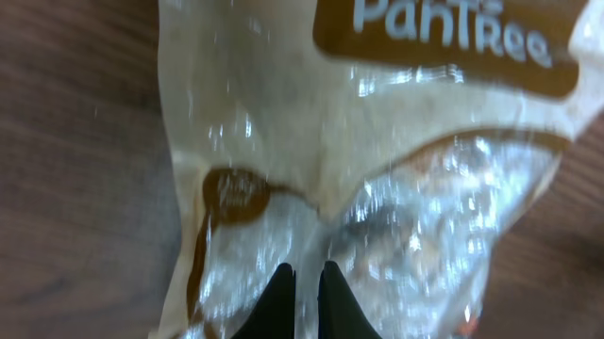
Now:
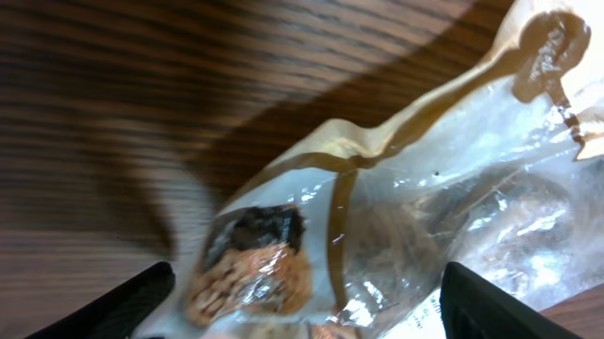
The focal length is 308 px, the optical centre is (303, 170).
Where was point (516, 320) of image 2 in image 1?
on the gripper
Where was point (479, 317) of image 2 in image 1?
on the gripper
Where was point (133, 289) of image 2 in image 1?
on the gripper
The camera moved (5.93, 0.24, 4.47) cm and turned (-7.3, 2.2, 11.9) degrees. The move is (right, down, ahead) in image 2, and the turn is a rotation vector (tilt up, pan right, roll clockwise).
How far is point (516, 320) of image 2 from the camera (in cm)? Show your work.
Match in image 1: it moves with the camera, so can't triangulate
Depth ≈ 6.1 cm
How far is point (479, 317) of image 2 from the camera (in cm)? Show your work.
Match in image 1: it moves with the camera, so can't triangulate
Depth ≈ 6.8 cm
